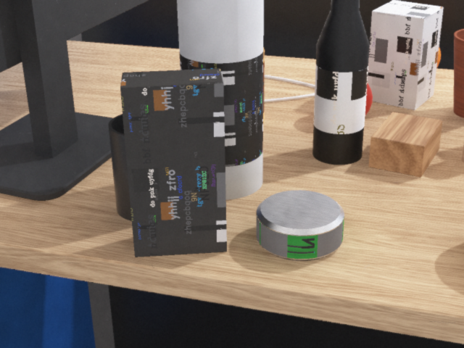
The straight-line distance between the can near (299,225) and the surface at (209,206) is 8.6 centimeters.
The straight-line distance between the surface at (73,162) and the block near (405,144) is 38.5 centimeters.
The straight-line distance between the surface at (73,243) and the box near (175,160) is 14.9 centimeters.
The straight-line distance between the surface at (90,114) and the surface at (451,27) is 65.1 centimeters.
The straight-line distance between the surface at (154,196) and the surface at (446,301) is 27.5 centimeters.
